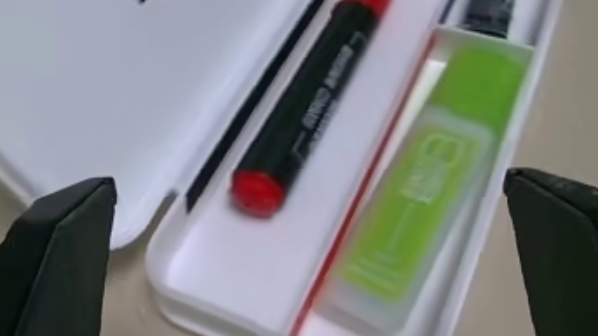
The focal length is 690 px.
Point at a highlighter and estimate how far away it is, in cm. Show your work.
Position in the image: (443, 159)
Edges: (388, 169), (459, 209)
Span in pixels = sqrt((459 - 388)^2 + (209 - 169)^2) = 81 px
Actual span ≈ 2.5 cm
Distance from the camera = focal length * actual span / span in pixels = 690 * 2.5 / 81 = 21.3 cm
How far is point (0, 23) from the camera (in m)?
0.181
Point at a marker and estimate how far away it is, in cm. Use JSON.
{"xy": [269, 168], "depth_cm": 21.3}
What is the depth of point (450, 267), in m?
0.204
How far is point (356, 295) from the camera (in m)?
0.193
